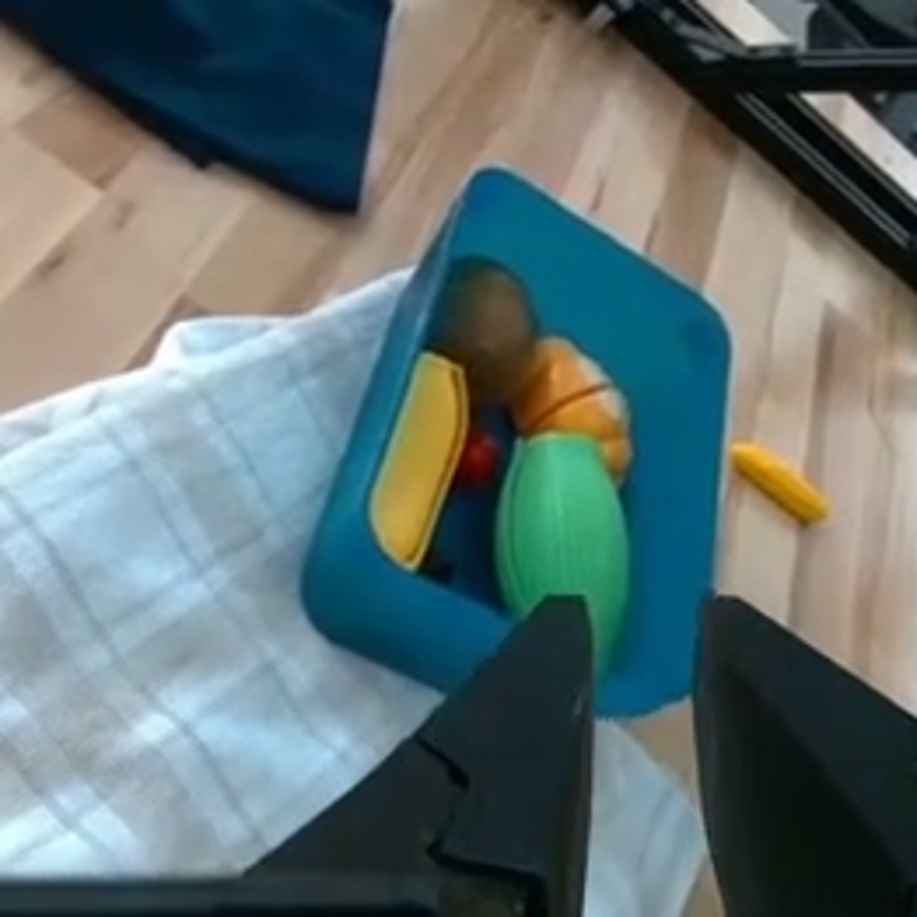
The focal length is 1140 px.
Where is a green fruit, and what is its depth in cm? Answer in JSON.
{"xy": [561, 519], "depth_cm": 40.0}
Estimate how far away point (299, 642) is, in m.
0.362
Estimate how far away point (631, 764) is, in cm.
43.7
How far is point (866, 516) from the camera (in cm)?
64.0
